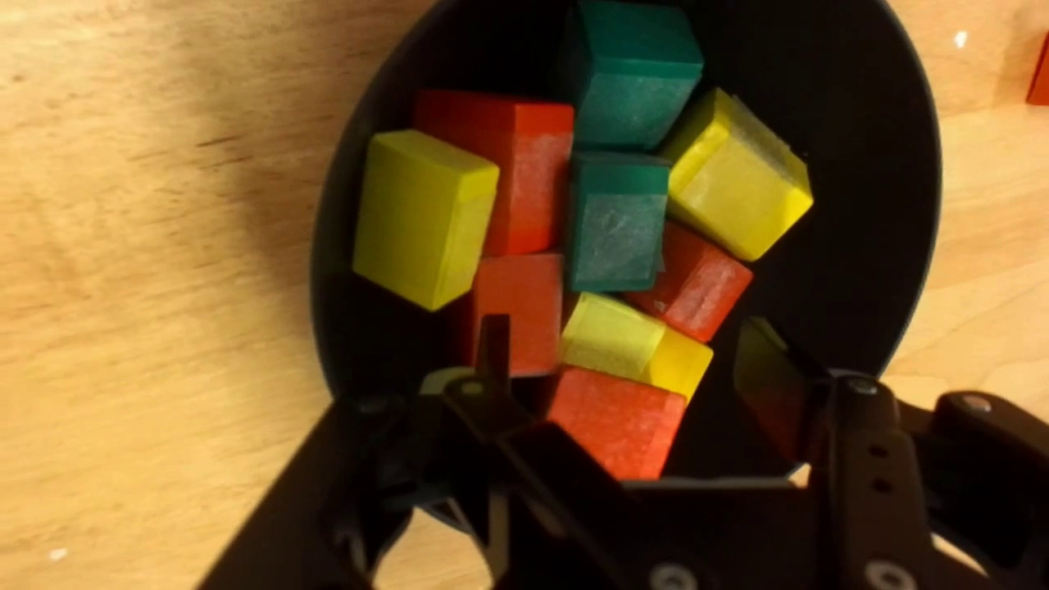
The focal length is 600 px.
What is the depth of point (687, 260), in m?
0.191
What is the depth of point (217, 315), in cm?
19.3
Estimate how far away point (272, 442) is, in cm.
21.4
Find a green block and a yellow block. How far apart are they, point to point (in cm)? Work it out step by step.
Green block: pixel (638, 90), depth ≈ 16.5 cm
Yellow block: pixel (738, 180), depth ≈ 17.6 cm
Difference across the image ≈ 3.9 cm
Depth difference = 17.6 - 16.5 = 1.1 cm
Distance = √(difference across the image² + depth difference²) = √(3.9² + 1.1²) = 4.1 cm
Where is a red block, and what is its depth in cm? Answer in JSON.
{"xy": [619, 421], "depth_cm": 18.7}
